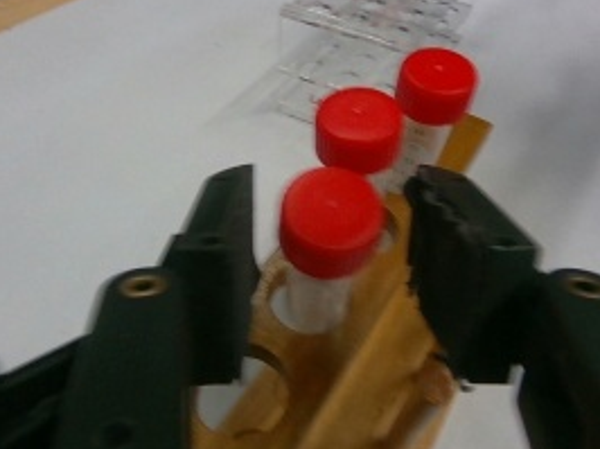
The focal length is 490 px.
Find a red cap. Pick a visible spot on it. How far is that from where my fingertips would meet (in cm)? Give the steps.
Where the fingertips would meet: at (330, 222), depth ≈ 11.4 cm
Red cap: at (332, 217), depth ≈ 8.1 cm
Ahead = object depth − fingertip depth = 8.1 − 11.4 = -3.3 cm
Right of the fingertips ≈ -0.2 cm
Down from the fingertips ≈ -0.3 cm
Distance = √(ahead² + right² + down²) = √((-3.3)² + (-0.2)² + (-0.3)²) = 3.3 cm
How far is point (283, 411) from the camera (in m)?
0.113
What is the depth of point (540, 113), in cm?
33.3
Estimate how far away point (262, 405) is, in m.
0.110
